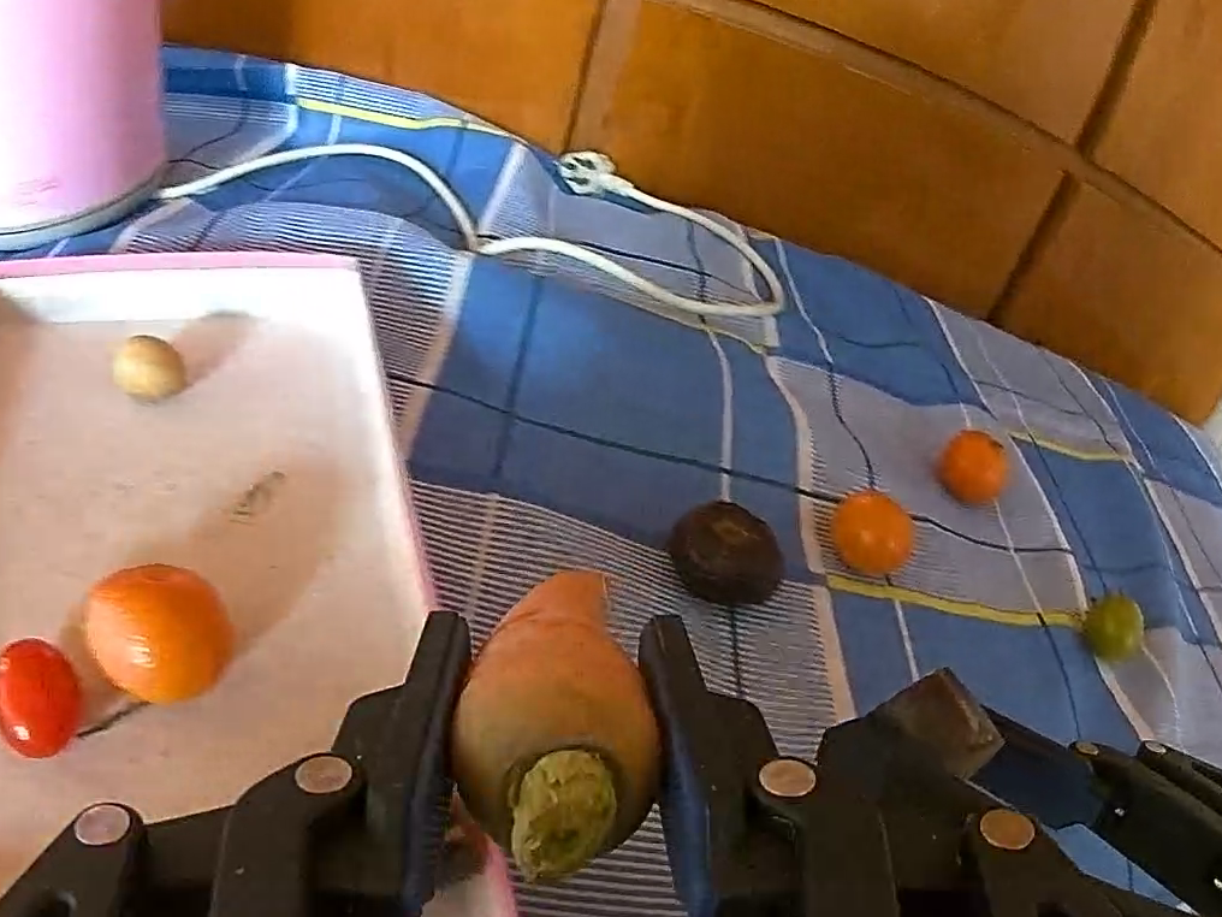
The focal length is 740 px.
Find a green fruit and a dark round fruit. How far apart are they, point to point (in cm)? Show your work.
Green fruit: pixel (1114, 623), depth: about 27.3 cm
Dark round fruit: pixel (727, 558), depth: about 25.4 cm
Offset across the image: about 21.7 cm
Depth offset = 27.3 - 25.4 = 1.9 cm
Total distance = sqrt(offset across the image^2 + depth offset^2) = sqrt(21.7^2 + 1.9^2) = 21.8 cm
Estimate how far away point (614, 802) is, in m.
0.089
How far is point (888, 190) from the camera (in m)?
0.501
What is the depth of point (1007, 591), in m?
0.303
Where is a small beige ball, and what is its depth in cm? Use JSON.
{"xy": [146, 368], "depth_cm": 24.2}
